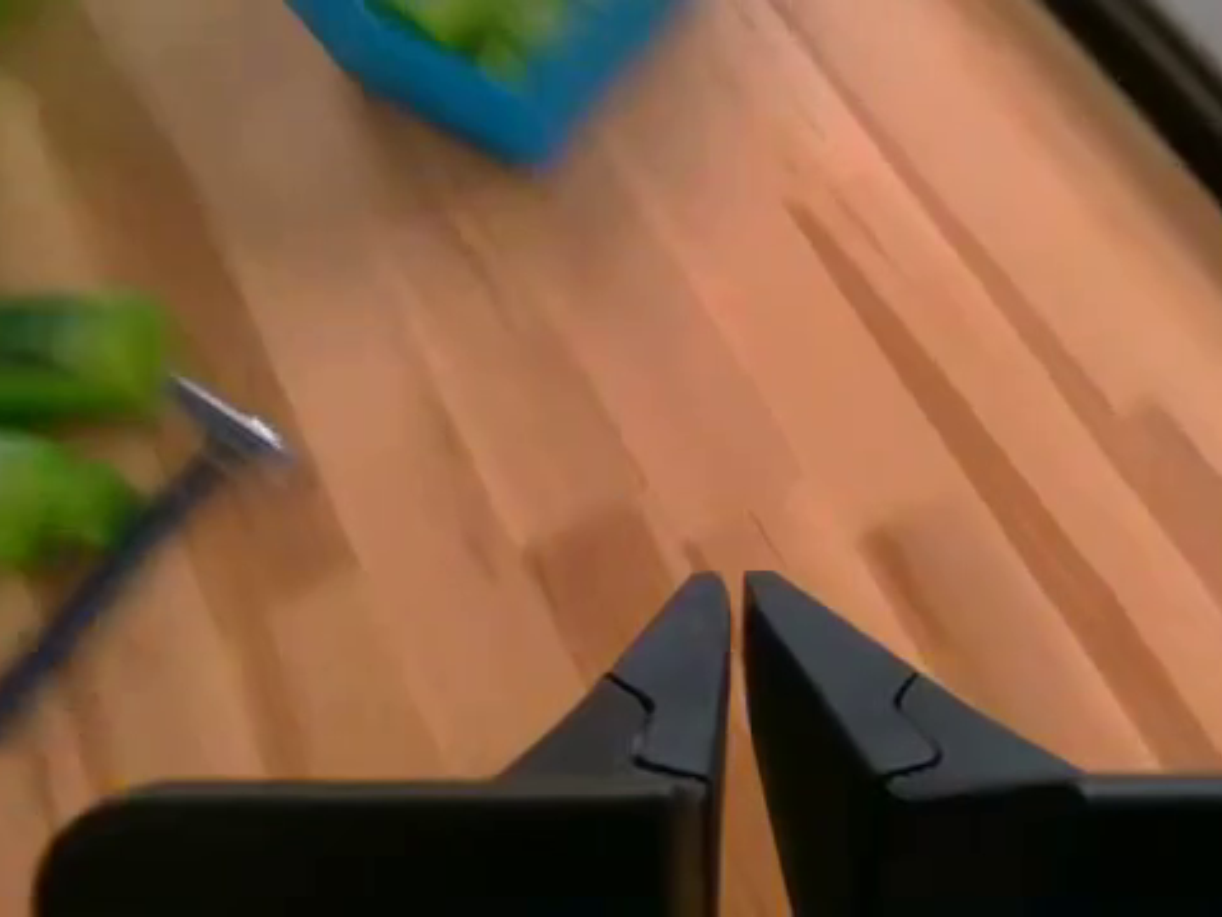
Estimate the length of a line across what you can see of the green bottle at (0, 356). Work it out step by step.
Physical size ≈ 3.9 cm
Opposite edges: (0, 296), (2, 423)
Size in pixels = √((2 - 0)² + (423 - 296)²) = 127 px
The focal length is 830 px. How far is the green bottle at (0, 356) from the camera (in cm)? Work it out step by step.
Distance = focal length × physical size / size in pixels = 830 × 3.9 / 127 = 25.5 cm
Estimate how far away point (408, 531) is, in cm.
24.1
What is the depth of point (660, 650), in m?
0.079
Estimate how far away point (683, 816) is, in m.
0.035
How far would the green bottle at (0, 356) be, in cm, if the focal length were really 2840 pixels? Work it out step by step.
Distance = focal length × physical size / size in pixels = 2840 × 3.9 / 127 = 87.2 cm
